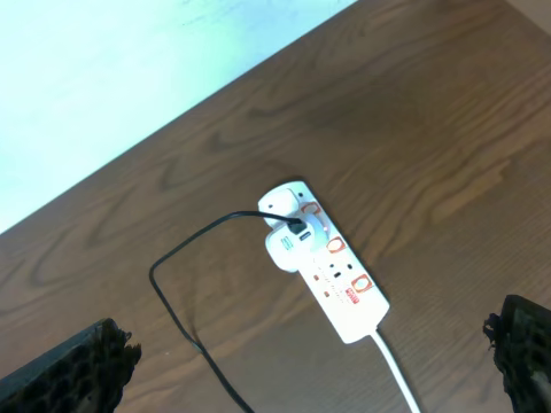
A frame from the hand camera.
Is the surface at x=172, y=75 nearer the camera than the surface at x=394, y=333, or is it the reverse?

the surface at x=394, y=333

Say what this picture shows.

A white power strip with red switches lies on a brown wood-grain surface, with a white USB adapter and a black cable plugged into it, while black gripper fingers show at the lower edges.

How long would a straight line from the surface at x=245, y=135 to the surface at x=394, y=333 be? Give it in cm.

33.5 centimeters

What's the depth of the socket at x=326, y=272 in this frame? Give it in cm.

43.1 centimeters

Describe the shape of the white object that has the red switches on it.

It is a long, narrow rectangle.

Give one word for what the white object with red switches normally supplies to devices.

Electricity

